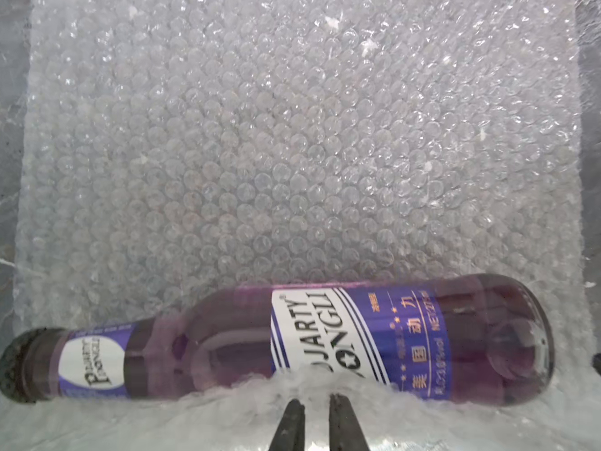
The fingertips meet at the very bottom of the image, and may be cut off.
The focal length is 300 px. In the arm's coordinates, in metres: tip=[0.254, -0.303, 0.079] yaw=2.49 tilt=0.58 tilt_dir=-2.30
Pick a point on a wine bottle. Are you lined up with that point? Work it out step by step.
Wine bottle: at (354, 337)
Going straight down, the gripper lands at: (310, 367)
Offset right in the picture: about 0.012 m
Offset up in the picture: about 0.024 m
Picture right, in the arm's axes = (cos(yaw), sin(yaw)) = (cos(2.49), sin(2.49)) = (-0.795, 0.606)
Picture up, in the arm's axes = (-sin(yaw), cos(yaw)) = (-0.606, -0.795)
Move = offset right * picture right + offset up * picture up = 0.012 * (-0.795, 0.606) + 0.024 * (-0.606, -0.795) = (-0.024, -0.012) m
Target = tip + move = (0.254, -0.303) + (-0.024, -0.012) = (0.230, -0.315) m
Length of the move = sqrt((-0.024)^2 + (-0.012)^2) = 0.027 m
Lined up (within 0.02 m)? 0.027 >= 0.02, so no
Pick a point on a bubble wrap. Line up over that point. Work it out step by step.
Bubble wrap: at (285, 155)
Going straight down, the gripper lands at: (310, 367)
Offset right in the picture: about -0.015 m
Offset up in the picture: about 0.107 m
Picture right, in the arm's axes = (cos(yaw), sin(yaw)) = (cos(2.49), sin(2.49)) = (-0.795, 0.606)
Picture up, in the arm's axes = (-sin(yaw), cos(yaw)) = (-0.606, -0.795)
Move = offset right * picture right + offset up * picture up = -0.015 * (-0.795, 0.606) + 0.107 * (-0.606, -0.795) = (-0.053, -0.094) m
Target = tip + move = (0.254, -0.303) + (-0.053, -0.094) = (0.201, -0.397) m
Length of the move = sqrt((-0.053)^2 + (-0.094)^2) = 0.108 m
Already lined up (within 0.02 m)? 0.108 >= 0.02, so no
